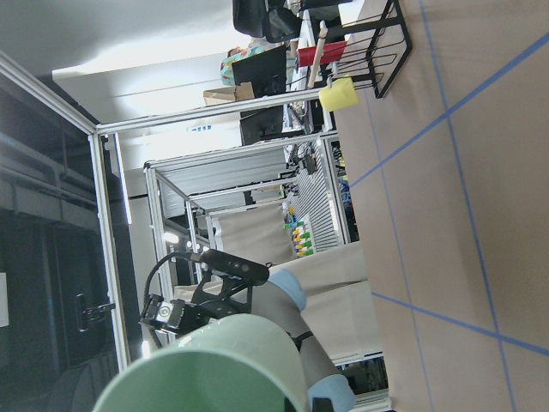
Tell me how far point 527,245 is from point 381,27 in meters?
0.55

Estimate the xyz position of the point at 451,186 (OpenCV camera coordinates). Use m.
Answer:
(0.339, -0.034, 0.759)

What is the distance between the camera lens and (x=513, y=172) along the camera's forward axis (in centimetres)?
57.3

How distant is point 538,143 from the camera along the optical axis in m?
0.51

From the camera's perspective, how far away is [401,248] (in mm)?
1092

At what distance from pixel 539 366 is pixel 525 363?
0.108 ft

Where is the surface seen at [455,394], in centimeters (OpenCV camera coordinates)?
(41.6, 43.7, 90.9)

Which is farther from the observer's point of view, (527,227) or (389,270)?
(389,270)

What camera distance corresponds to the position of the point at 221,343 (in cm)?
14.7

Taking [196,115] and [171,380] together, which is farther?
[196,115]

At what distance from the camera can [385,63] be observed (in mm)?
957

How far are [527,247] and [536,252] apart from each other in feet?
0.06

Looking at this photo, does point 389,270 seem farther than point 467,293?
Yes

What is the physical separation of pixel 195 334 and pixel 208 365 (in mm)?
49

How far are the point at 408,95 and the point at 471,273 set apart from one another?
1.300ft

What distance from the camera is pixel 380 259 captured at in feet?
4.27

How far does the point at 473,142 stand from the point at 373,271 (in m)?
0.83

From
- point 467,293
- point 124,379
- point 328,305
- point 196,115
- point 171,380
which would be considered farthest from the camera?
point 328,305

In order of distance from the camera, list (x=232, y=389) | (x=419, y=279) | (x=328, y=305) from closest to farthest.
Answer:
1. (x=232, y=389)
2. (x=419, y=279)
3. (x=328, y=305)

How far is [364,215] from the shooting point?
140.2cm

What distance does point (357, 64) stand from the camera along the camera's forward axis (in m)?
1.12

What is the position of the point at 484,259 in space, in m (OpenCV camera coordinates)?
(0.367, 0.096, 0.692)

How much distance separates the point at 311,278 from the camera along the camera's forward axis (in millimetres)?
2101
